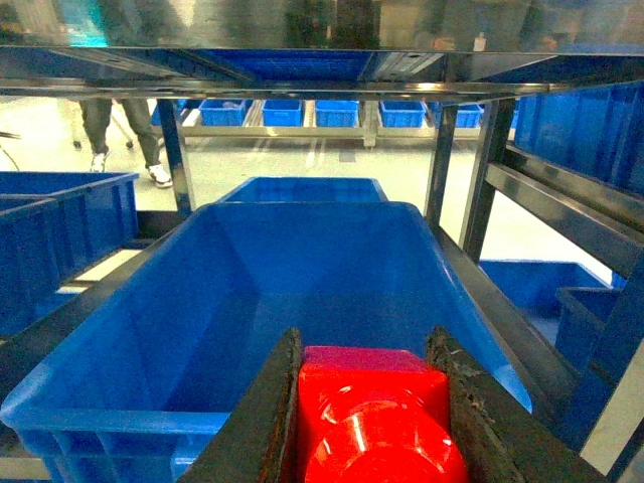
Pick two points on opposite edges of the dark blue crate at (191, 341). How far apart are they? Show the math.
Real size ≈ 36.1 cm
Edge pixels: (26, 376), (462, 286)
Apparent size = sqrt((462 - 26)^2 + (376 - 286)^2) = 445 px
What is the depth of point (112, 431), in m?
0.237
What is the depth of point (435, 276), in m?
0.444
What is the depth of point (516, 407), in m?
0.071
